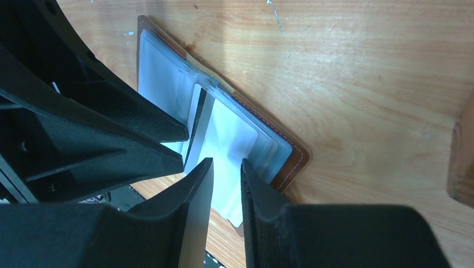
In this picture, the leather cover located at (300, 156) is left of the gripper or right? Easy: right.
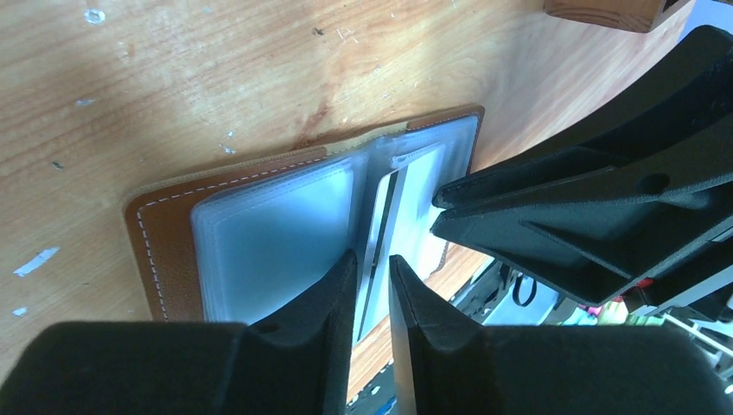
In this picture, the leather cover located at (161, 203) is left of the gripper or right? Easy: left.
